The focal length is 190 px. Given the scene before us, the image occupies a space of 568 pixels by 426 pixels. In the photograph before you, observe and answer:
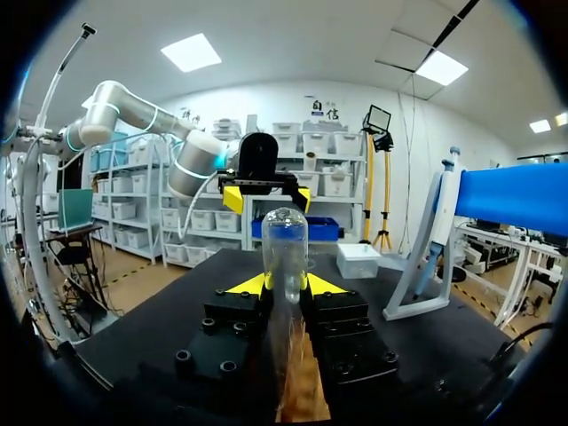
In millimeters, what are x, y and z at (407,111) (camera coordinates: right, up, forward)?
(1781, 1433, 2092)

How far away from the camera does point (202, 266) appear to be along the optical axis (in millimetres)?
505

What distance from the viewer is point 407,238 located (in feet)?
7.302

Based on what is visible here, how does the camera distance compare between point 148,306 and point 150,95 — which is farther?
point 150,95

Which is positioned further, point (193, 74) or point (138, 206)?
point (138, 206)

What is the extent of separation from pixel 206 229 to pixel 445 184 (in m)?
2.118

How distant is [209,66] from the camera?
5.729ft

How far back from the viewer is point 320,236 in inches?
68.44

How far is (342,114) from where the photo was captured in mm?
2201

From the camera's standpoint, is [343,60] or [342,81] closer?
[343,60]

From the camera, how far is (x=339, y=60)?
1689mm

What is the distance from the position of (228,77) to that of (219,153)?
248.8 cm

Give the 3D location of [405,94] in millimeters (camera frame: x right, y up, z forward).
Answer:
(1803, 1743, 2069)

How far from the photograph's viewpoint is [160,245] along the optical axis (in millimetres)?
2255

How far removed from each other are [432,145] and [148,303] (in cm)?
328.2

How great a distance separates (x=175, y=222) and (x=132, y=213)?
4.277 feet

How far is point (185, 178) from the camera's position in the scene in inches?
15.38
